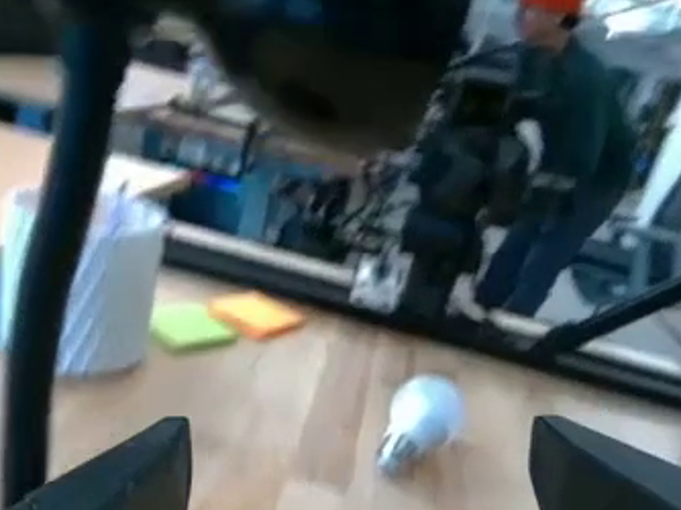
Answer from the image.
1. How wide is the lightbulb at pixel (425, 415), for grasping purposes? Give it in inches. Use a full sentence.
The lightbulb at pixel (425, 415) has a width of 2.1 in.
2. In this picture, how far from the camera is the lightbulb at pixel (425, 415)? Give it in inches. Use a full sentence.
In camera coordinates, the lightbulb at pixel (425, 415) has a depth of 19.8 in.
